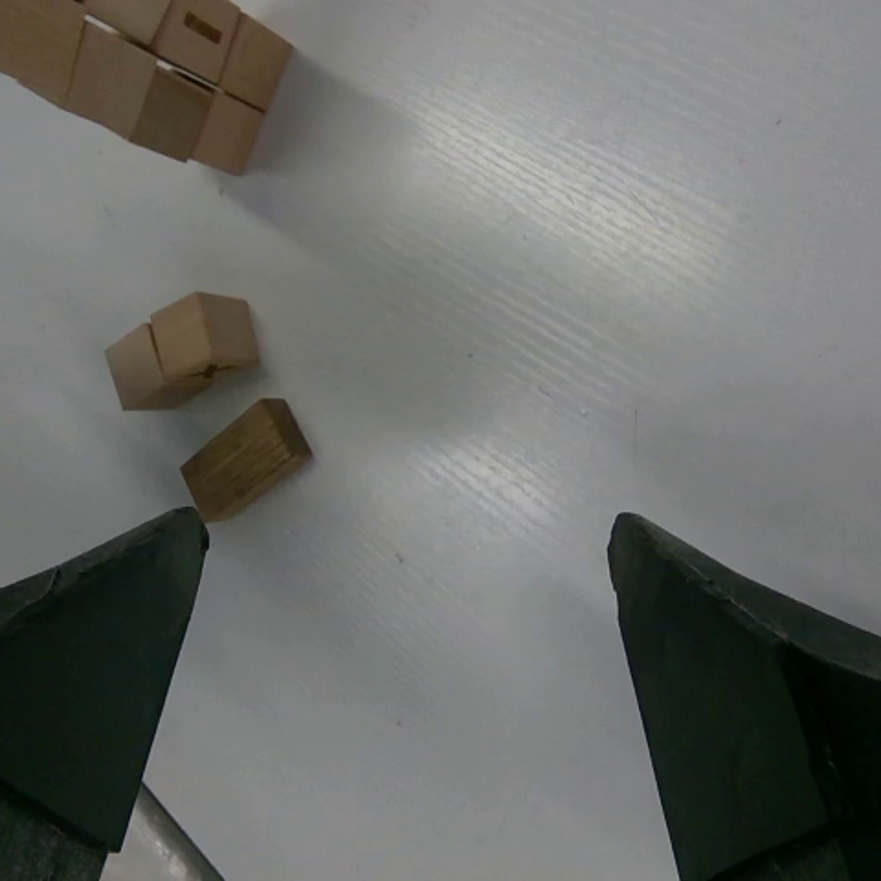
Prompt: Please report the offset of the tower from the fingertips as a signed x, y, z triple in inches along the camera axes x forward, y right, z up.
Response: (3.8, -4.2, 5.8)

